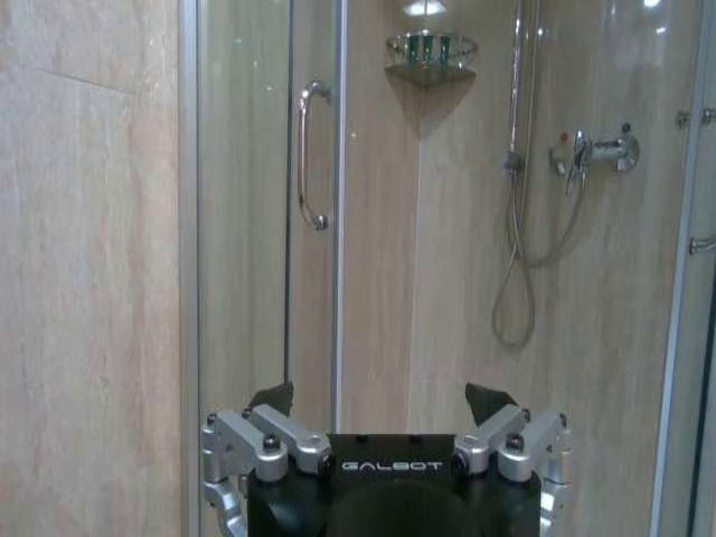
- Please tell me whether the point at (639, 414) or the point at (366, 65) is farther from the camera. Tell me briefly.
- the point at (366, 65)
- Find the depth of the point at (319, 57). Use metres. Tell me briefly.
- Roughly 0.498m from the viewpoint.
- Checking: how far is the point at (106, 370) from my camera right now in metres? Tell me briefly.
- It's about 0.703m away.
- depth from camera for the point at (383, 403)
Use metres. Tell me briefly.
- That's 1.264m.
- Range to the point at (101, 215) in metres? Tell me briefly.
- Approximately 0.677m.
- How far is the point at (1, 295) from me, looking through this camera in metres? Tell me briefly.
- The depth is 0.598m.
